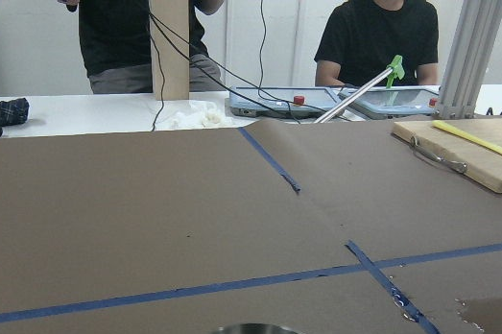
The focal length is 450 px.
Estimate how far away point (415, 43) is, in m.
1.776
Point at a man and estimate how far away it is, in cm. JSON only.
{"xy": [368, 33], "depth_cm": 175.4}
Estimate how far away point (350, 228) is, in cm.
44.1
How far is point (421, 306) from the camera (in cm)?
34.0
